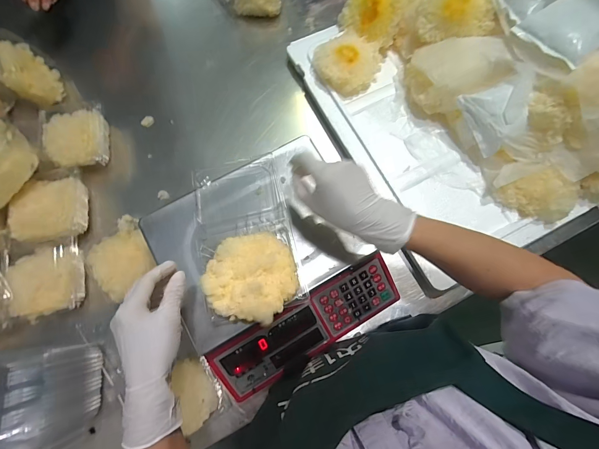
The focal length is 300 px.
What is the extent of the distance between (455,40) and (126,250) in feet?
2.162

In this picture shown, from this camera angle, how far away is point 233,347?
1.394 ft

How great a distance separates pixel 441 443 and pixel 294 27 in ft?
2.512

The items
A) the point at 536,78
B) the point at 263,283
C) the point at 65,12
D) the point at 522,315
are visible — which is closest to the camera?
the point at 522,315

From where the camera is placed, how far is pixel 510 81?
1.590 feet

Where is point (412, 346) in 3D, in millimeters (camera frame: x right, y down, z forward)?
(102, 109, 266)

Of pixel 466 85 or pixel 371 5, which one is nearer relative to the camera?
pixel 466 85

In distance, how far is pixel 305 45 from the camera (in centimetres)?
61.8

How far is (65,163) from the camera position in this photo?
54.3 cm

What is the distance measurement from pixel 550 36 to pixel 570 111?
0.122 m

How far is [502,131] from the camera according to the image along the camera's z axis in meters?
0.487

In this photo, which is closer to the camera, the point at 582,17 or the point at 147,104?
the point at 582,17

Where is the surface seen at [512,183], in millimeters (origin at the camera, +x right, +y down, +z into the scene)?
(362, -69, 502)

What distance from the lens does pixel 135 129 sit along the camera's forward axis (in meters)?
0.610

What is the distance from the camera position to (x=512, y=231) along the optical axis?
1.704 feet

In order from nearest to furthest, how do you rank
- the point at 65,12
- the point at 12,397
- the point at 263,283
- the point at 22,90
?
the point at 263,283, the point at 12,397, the point at 22,90, the point at 65,12

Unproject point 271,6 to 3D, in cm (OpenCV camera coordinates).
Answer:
(-6.1, -47.9, 64.7)

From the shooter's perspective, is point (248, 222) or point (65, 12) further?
point (65, 12)

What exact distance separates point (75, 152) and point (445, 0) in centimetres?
71.6

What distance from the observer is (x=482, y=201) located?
0.533 meters

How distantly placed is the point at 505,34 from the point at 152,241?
0.655 meters

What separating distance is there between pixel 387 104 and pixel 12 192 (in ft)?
2.227

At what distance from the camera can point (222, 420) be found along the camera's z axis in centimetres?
45.7
